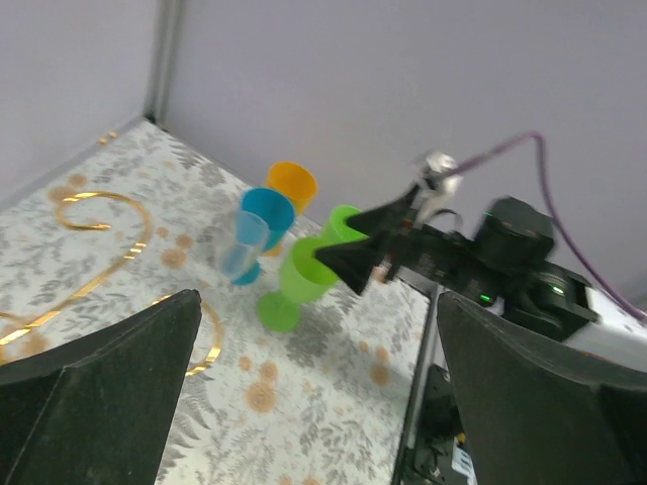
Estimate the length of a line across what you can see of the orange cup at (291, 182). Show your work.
True span ≈ 8.3 cm
Edge pixels: (273, 166), (311, 200)
Span in pixels = √((311 - 273)² + (200 - 166)²) = 51 px
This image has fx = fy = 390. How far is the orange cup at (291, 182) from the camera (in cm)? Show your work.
Depth = focal length × true span / span in pixels = 390 × 8.3 / 51 = 63.5 cm
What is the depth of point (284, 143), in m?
0.795
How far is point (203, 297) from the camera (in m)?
0.633
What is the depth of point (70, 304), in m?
0.541
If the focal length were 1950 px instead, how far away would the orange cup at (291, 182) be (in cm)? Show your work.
Depth = focal length × true span / span in pixels = 1950 × 8.3 / 51 = 317.4 cm
